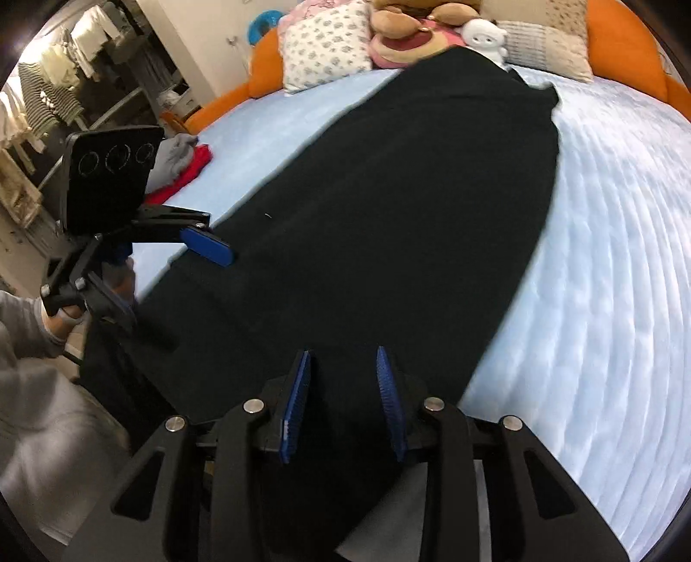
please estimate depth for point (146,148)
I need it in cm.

It's roughly 14.0 cm from the lens.

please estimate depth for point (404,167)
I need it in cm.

It's roughly 18.5 cm from the lens.

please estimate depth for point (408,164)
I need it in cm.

It's roughly 18.5 cm from the lens.

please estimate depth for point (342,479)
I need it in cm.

It's roughly 9.1 cm from the lens.

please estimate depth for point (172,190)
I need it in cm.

It's roughly 56.4 cm from the lens.

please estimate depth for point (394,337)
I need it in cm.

It's roughly 12.1 cm from the lens.

